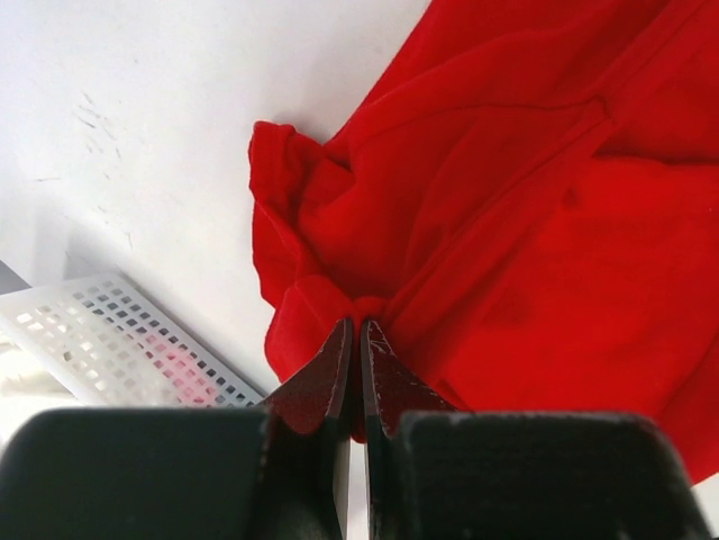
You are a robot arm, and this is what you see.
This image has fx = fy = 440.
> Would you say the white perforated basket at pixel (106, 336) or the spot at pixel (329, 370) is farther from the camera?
the white perforated basket at pixel (106, 336)
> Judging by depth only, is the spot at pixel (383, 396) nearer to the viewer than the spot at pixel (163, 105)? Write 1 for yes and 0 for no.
1
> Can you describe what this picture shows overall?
A gripper's two dark fingers reach in from the bottom edge, with their tips meeting at a piece of rumpled red fabric. The fabric lies on a white surface that has a few dark scuff marks. Part of a white plastic container with many holes is visible at the lower left.
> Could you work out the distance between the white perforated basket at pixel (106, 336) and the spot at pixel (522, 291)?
approximately 297 millimetres
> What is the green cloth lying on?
The cloth is red; it's on a white surface.
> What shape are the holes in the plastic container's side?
They are roughly square.
